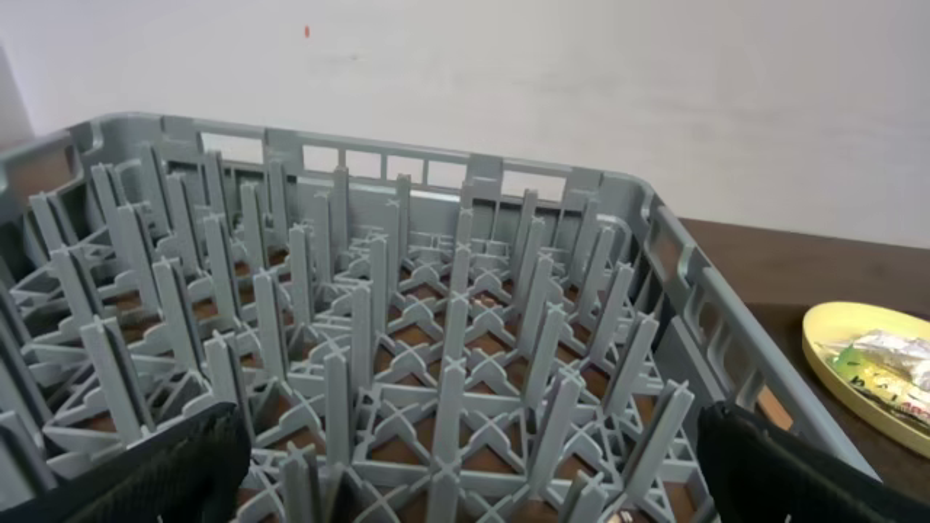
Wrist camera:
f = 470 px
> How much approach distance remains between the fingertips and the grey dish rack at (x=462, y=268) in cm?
25.7 cm.
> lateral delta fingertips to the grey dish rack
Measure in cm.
Left by 0.4 cm.
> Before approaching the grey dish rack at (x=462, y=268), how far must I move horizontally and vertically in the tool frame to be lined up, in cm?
Left by 0.4 cm, down by 9.4 cm.
